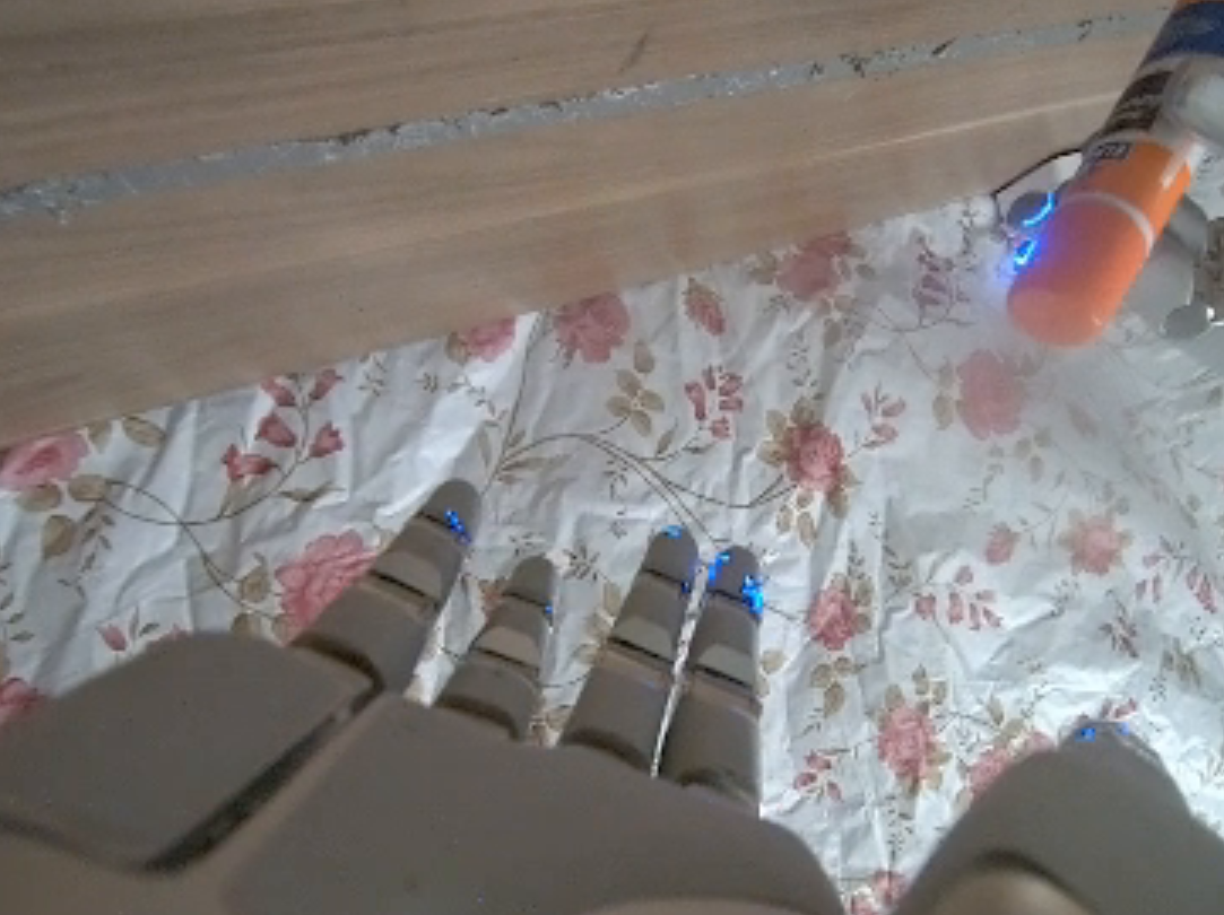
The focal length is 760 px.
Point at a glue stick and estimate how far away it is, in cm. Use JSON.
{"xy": [1117, 201], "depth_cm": 20.2}
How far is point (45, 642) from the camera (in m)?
0.451
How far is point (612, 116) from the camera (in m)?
0.330
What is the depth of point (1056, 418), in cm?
71.9
